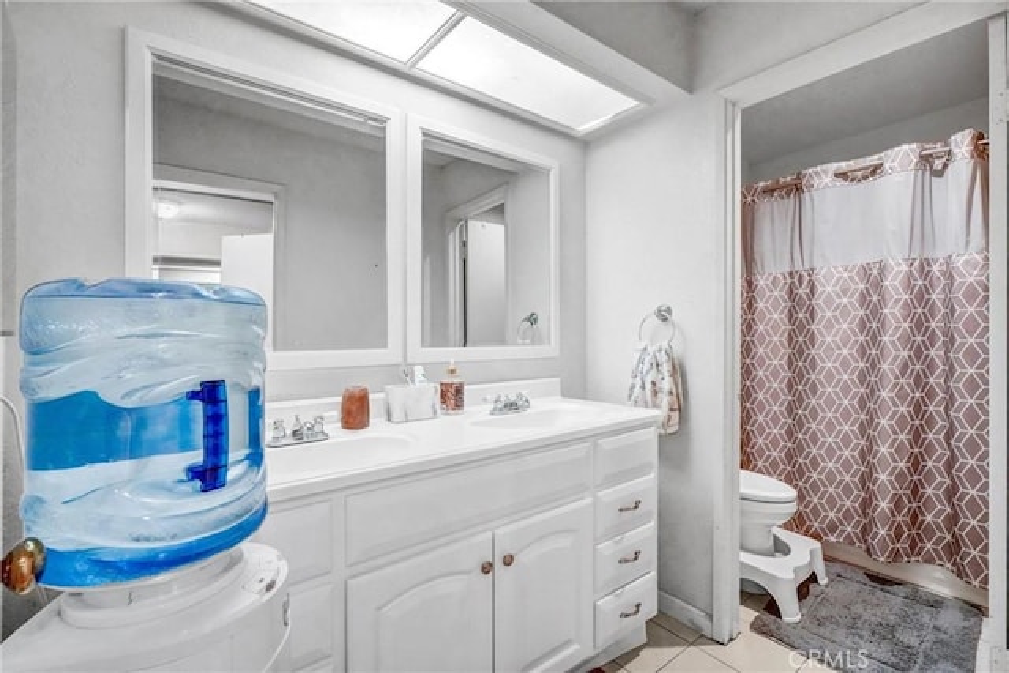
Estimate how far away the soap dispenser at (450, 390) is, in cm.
165.3
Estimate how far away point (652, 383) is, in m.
1.774
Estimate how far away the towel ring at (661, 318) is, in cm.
186.0
